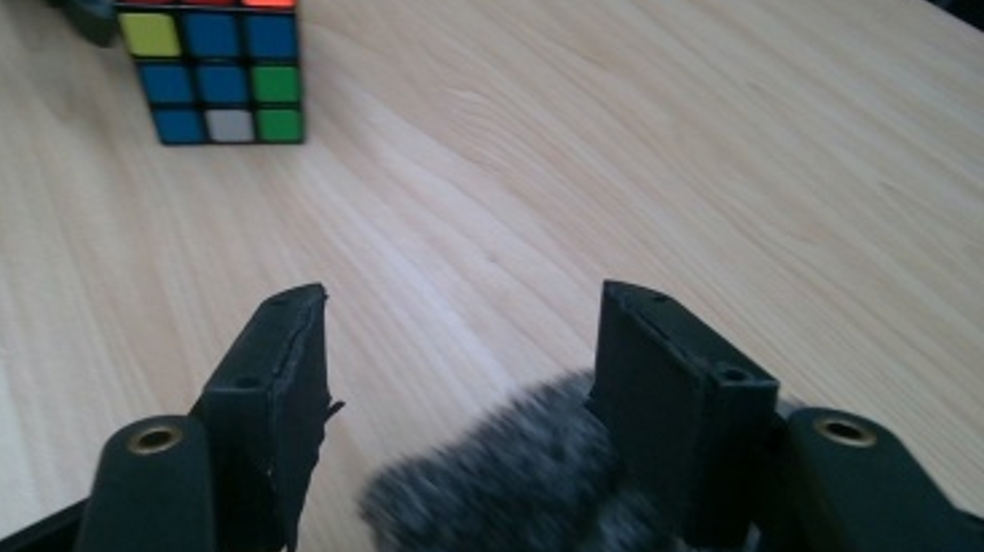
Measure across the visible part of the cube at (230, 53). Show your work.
Actual size ≈ 5.5 cm
Edges: (130, 53), (298, 53)
Size in pixels = 298 - 130 = 168 px
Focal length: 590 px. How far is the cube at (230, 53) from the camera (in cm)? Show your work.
Distance = focal length * actual size / size in pixels = 590 * 5.5 / 168 = 19.3 cm
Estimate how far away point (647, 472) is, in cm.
8.3
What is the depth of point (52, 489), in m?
0.149
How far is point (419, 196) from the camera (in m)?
0.221
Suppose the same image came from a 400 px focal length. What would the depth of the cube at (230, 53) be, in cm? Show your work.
Distance = focal length * actual size / size in pixels = 400 * 5.5 / 168 = 13.1 cm
